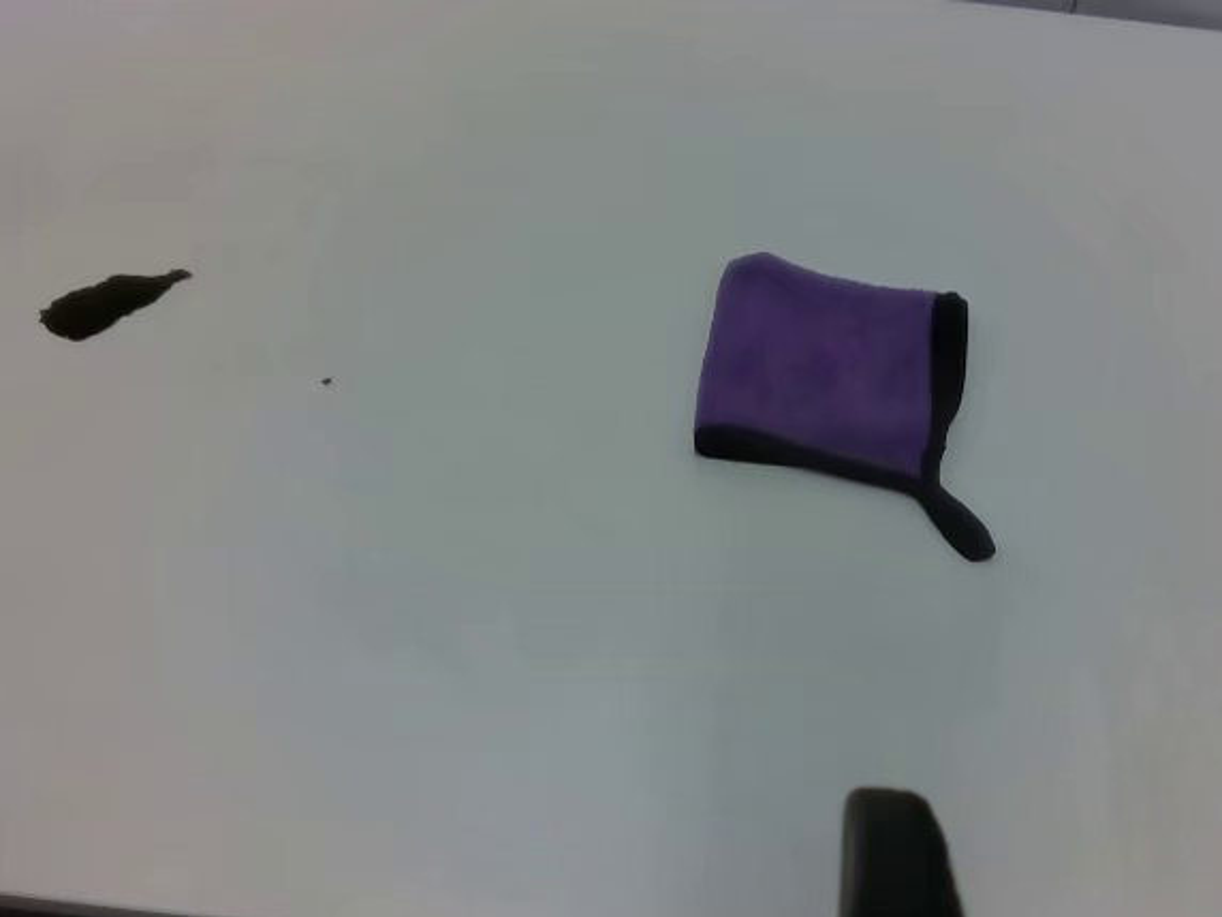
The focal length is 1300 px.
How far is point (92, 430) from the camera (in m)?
0.57
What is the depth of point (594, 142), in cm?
68.6
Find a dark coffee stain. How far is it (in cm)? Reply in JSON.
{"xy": [80, 315], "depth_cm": 60.6}
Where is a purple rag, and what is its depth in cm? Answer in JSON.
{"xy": [829, 375], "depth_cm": 58.7}
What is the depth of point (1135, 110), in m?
0.72
